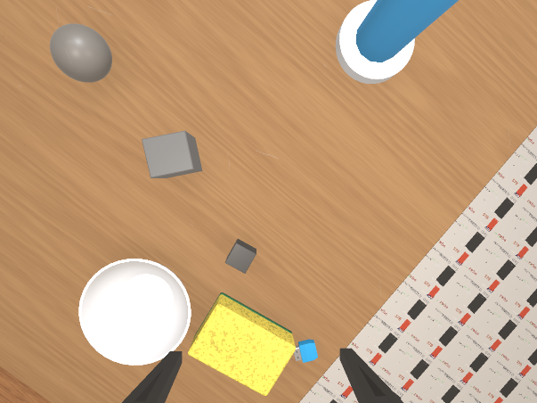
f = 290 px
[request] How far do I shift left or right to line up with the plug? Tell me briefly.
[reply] Should be 5.6cm right.
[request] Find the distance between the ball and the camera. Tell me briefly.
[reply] About 29.5cm from the camera.
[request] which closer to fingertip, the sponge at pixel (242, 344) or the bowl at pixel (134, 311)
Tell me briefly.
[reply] The nearer one: the sponge.
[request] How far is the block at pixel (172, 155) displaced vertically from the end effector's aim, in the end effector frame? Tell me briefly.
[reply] 9.8cm up.
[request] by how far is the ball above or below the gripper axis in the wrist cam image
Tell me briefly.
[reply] Estimate: 20.0cm up.
